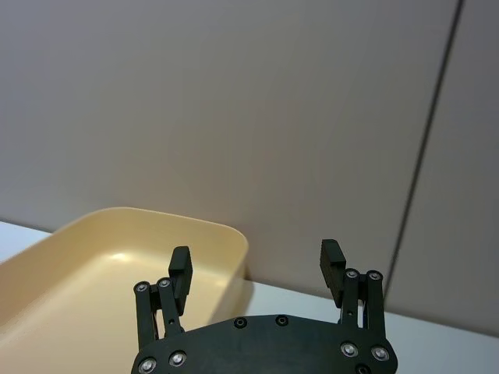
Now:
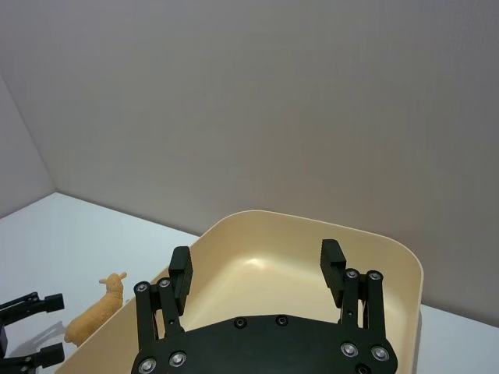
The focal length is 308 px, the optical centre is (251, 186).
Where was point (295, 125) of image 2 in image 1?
[155, 130]
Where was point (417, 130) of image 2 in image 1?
[244, 139]
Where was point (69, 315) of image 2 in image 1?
out of view
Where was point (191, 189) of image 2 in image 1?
[60, 190]
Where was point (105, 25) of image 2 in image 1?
out of view
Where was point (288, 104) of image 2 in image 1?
[150, 112]
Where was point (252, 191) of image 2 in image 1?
[120, 190]
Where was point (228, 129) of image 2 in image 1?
[98, 132]
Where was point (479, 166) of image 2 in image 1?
[285, 167]
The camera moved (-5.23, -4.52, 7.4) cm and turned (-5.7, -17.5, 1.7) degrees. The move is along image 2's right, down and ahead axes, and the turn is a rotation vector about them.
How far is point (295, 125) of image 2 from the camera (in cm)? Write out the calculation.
In image 1: (155, 130)
Lens distortion: small
Corrected for the turn = (155, 130) rotated by (5.7, 17.5, -1.7) degrees = (249, 102)
Parallax in x = 249 - 295 = -46 px
Pixels from centre = 249 - 251 = -2 px
Depth = (focal length · move right - pixels from centre · move ahead) / parallax = (308 · (-5.23) - (-2) · 7.4) / (-46) = (-1610.84 - (-14.8)) / (-46) = -1596.04 / (-46) = 34.7 cm
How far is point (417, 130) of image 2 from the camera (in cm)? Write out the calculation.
In image 1: (244, 139)
Lens distortion: small
Corrected for the turn = (244, 139) rotated by (5.7, 17.5, -1.7) degrees = (339, 103)
Parallax in x = 339 - 417 = -78 px
Pixels from centre = 339 - 251 = 88 px
Depth = (focal length · move right - pixels from centre · move ahead) / parallax = (308 · (-5.23) - 88 · 7.4) / (-78) = (-1610.84 - 651.2) / (-78) = -2262.04 / (-78) = 29.0 cm
